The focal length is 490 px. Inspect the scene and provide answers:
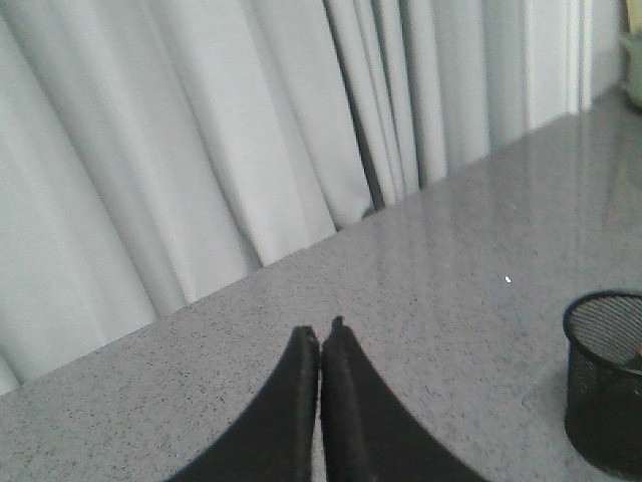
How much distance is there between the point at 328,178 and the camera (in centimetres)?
76.6

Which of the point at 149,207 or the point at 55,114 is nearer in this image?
the point at 55,114

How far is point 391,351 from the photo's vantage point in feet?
1.625

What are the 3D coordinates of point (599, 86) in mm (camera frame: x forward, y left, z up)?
(1103, -613, 296)

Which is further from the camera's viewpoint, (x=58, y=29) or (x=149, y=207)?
(x=149, y=207)

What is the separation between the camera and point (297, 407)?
0.256 ft

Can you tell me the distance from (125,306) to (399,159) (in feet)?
1.557

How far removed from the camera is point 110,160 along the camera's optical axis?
1.828 ft

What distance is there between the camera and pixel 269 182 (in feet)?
2.153

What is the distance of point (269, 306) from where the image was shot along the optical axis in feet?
1.975

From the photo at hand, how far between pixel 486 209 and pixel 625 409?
440 millimetres

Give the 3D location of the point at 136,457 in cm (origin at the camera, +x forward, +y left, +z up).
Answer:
(43.2, 16.0, -20.4)

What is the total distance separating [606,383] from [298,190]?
447 millimetres

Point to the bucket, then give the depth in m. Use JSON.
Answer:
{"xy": [604, 376], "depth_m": 0.318}

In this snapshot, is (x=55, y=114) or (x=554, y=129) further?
(x=554, y=129)

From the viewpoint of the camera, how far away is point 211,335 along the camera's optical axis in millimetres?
570

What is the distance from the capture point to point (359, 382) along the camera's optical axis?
0.282ft

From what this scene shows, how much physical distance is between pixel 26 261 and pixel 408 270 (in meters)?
0.431
